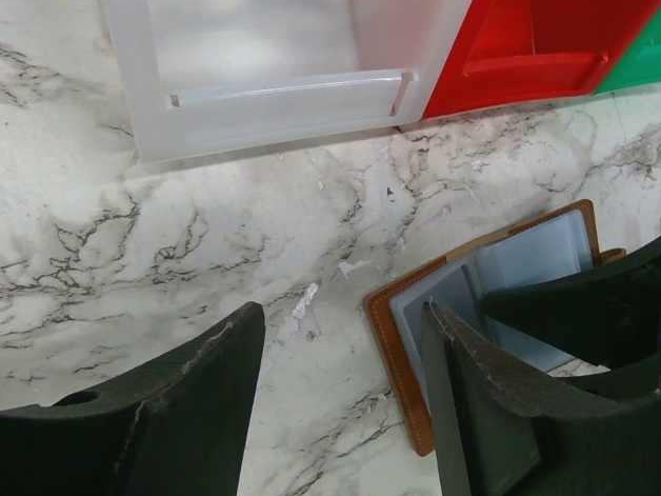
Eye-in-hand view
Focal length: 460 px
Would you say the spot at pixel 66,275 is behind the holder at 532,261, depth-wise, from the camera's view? Nope.
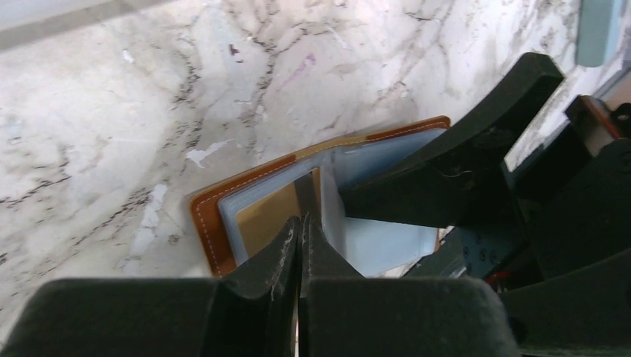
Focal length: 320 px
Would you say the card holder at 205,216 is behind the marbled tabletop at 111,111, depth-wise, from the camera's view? Yep.
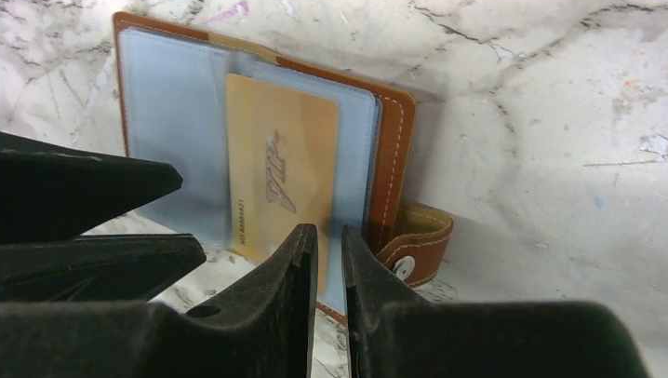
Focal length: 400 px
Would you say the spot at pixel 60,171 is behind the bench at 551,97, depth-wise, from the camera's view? Yep.
